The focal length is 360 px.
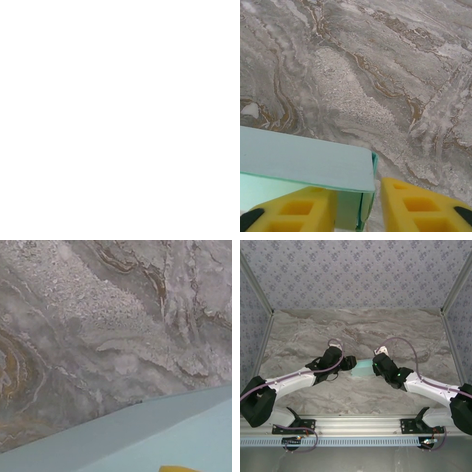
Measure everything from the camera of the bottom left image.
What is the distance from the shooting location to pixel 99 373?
0.253 m

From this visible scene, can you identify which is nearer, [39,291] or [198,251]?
[39,291]

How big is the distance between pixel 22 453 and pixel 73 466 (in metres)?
0.067

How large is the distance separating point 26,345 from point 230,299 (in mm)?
243

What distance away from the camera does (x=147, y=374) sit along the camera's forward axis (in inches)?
11.14

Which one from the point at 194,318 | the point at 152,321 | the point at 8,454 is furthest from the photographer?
the point at 194,318

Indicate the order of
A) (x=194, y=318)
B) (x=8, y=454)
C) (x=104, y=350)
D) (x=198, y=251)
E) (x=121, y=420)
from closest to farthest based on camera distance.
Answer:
(x=8, y=454), (x=121, y=420), (x=104, y=350), (x=194, y=318), (x=198, y=251)

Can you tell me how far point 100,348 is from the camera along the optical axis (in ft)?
0.848

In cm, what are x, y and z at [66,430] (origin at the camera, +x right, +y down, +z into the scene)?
(-3.0, 4.6, 22.0)

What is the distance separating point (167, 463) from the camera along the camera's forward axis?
0.125 metres

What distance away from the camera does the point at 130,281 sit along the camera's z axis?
29.6cm

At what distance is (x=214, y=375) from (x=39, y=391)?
0.582 feet

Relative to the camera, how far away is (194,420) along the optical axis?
0.152 metres

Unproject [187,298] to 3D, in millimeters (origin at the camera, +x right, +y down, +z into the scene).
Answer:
(63, -52, 340)

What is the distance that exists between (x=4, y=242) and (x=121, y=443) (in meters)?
0.159

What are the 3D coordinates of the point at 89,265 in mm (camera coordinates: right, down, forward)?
(-21, -68, 270)

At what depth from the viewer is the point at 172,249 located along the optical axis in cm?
34.4

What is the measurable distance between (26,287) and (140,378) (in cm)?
10.8

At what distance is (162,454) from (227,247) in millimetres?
334

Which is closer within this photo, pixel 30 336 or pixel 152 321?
pixel 30 336

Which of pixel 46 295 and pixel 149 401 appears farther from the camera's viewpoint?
pixel 149 401

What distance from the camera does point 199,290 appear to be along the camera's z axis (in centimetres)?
35.5

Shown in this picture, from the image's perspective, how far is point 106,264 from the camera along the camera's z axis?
283mm
